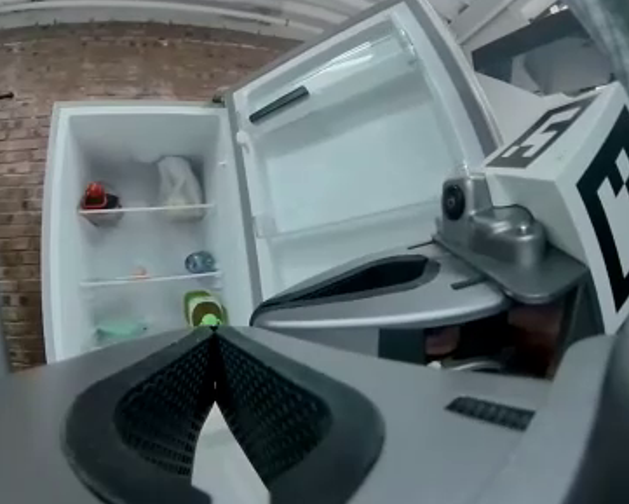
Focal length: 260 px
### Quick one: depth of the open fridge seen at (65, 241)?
approximately 0.414 meters

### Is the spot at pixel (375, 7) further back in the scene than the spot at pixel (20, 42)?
no

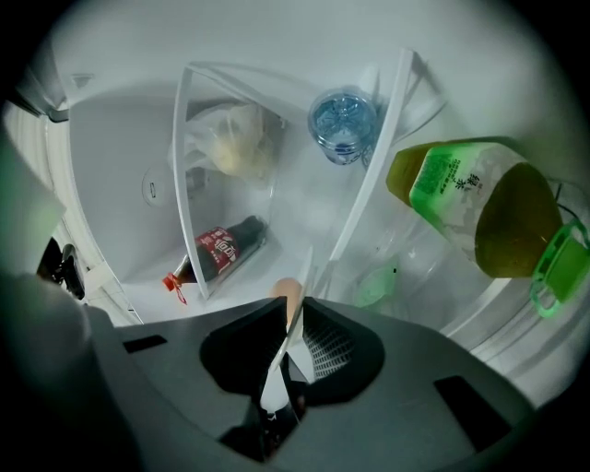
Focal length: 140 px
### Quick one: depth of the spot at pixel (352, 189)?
approximately 0.323 meters

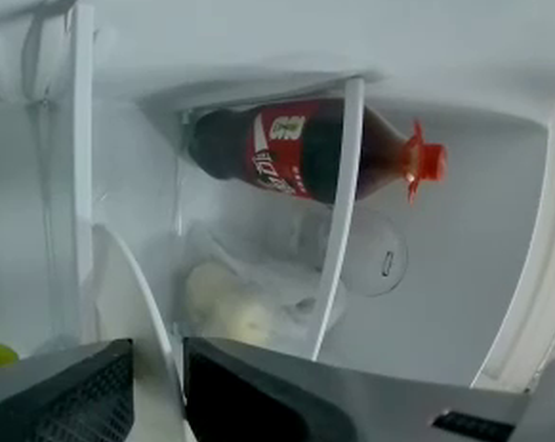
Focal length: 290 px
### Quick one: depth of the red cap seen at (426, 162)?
approximately 0.236 meters

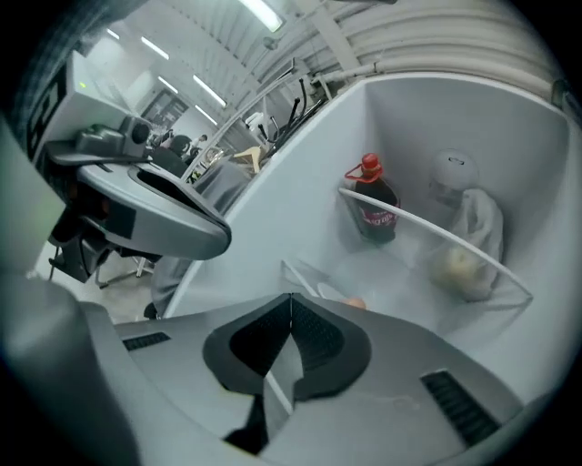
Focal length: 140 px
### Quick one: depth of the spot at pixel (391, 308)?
approximately 0.327 meters

